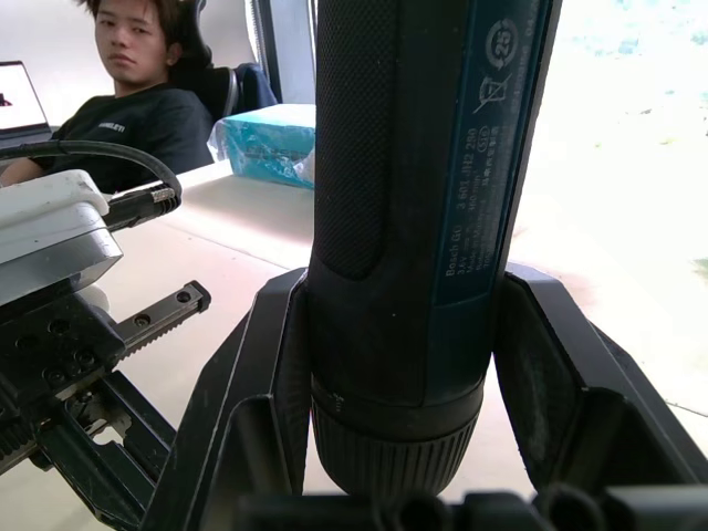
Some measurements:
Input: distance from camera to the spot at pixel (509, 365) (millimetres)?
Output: roughly 77 mm
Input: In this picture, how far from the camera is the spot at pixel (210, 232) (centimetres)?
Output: roughly 50.3 cm
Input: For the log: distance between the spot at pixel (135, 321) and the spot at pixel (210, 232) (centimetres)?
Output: roughly 33.9 cm
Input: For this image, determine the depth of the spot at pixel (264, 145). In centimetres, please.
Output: roughly 62.5 cm
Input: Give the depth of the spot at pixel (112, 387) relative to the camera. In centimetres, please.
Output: roughly 15.5 cm
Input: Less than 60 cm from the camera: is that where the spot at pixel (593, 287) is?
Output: yes
